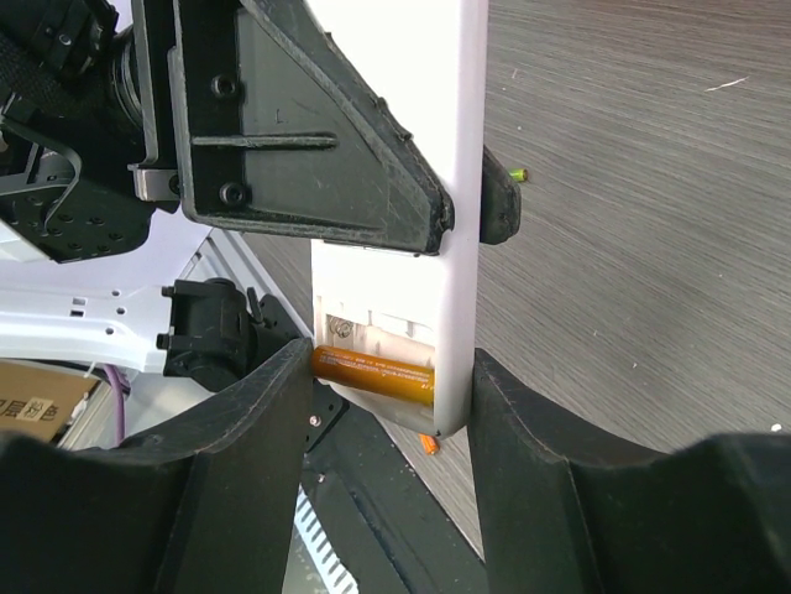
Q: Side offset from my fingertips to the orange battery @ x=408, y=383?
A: From here, 0.6 centimetres right.
